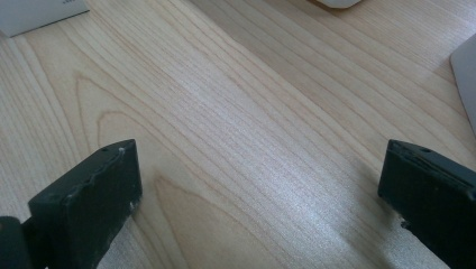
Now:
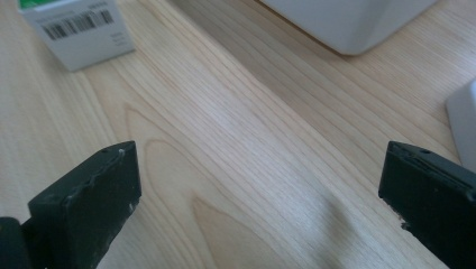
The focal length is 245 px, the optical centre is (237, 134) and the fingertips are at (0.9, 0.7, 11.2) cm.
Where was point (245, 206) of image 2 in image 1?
[218, 184]
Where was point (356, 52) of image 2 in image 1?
[346, 5]
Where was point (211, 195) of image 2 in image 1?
[177, 173]
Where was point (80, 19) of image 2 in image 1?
out of view
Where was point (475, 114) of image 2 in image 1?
out of view
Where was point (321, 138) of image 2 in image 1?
[309, 102]
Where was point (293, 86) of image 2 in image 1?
[275, 46]
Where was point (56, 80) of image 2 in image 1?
out of view
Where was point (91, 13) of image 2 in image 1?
out of view
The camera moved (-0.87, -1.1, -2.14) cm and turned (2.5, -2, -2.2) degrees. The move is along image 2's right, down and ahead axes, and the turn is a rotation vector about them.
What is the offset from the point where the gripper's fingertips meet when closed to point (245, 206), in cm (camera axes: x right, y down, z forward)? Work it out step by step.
Same point in image 1: (218, 184)
Lens distortion: small
Corrected for the turn = (218, 184) rotated by (-2.5, 2, 2.2) degrees = (224, 195)
Parallax in x = 224 - 245 = -21 px
Pixels from centre = 224 - 237 = -13 px
Depth = (focal length * move right - pixels from centre * move ahead) / parallax = (245 * (-0.87) - (-13) * (-2.14)) / (-21) = (-213.15 - 27.82) / (-21) = -240.97 / (-21) = 11.5 cm
Right of the camera = (x - centre x) * depth / focal length = (245 - 237) * 11.5 / 245 = 0.4 cm
Down from the camera = (y - centre y) * depth / focal length = (206 - 134) * 11.5 / 245 = 3.4 cm
Offset = (right, down, depth) - fingertips = (0.4, 3.4, 11.5) - (0.9, 0.7, 11.2) = (-0.5, 2.7, 0.3) cm
Between the fingers? no
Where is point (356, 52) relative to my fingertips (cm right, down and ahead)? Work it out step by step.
Same point in image 1: (346, 5)
Lens distortion: small
Corrected for the turn = (346, 5) rotated by (-2.5, 2, 2.2) degrees = (359, 21)
Parallax in y = 21 - 52 = -31 px
Pixels from centre = 21 - 134 = -113 px
Depth = (focal length * move down - pixels from centre * move ahead) / parallax = (245 * (-1.1) - (-113) * (-2.14)) / (-31) = (-269.5 - 241.82) / (-31) = -511.32 / (-31) = 16.5 cm
Right of the camera = (x - centre x) * depth / focal length = (356 - 237) * 16.5 / 245 = 8.0 cm
Down from the camera = (y - centre y) * depth / focal length = (52 - 134) * 16.5 / 245 = -5.5 cm
Offset = (right, down, depth) - fingertips = (8.0, -5.5, 16.5) - (0.9, 0.7, 11.2) = (7.1, -6.2, 5.3) cm
Between the fingers? no
